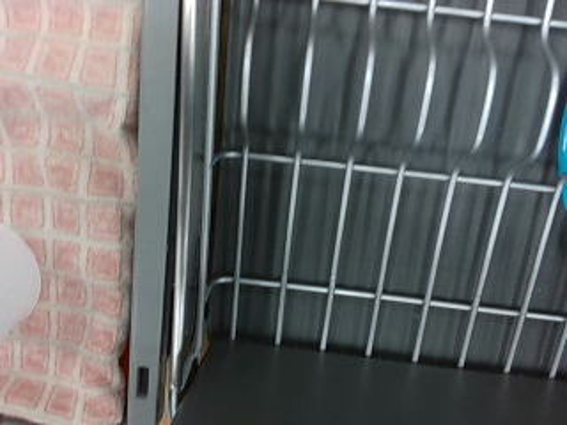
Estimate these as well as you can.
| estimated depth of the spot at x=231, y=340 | 35 cm |
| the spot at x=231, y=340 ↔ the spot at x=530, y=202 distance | 21 cm |
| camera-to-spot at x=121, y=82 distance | 25 cm |
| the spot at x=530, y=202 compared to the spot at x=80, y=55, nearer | the spot at x=80, y=55 |
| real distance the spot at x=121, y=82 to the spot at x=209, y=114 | 5 cm |
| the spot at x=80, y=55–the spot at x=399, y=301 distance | 23 cm |
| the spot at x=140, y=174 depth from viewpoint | 25 cm |
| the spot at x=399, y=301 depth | 35 cm |
